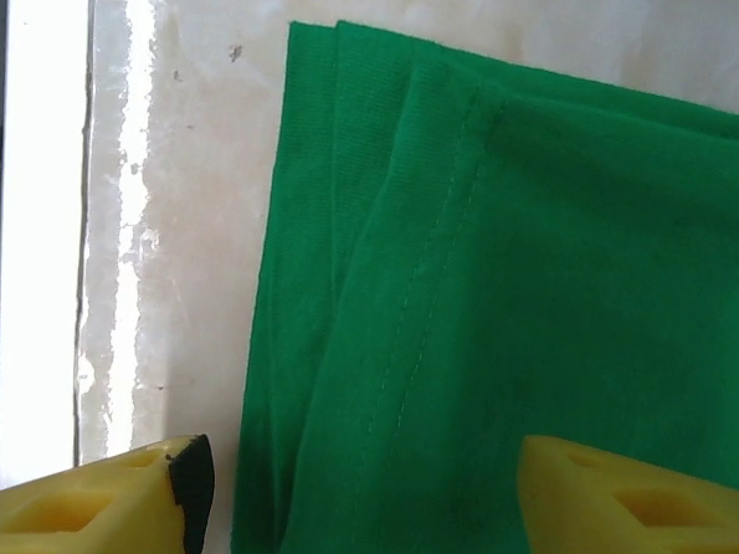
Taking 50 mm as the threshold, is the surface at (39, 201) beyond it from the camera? Yes.
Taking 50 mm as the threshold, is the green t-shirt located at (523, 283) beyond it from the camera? Yes.
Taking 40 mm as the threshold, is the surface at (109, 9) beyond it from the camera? Yes.
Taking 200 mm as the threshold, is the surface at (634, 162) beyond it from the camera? No.
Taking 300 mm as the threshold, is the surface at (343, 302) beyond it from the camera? No.
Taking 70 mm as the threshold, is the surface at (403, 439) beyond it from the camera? Yes.
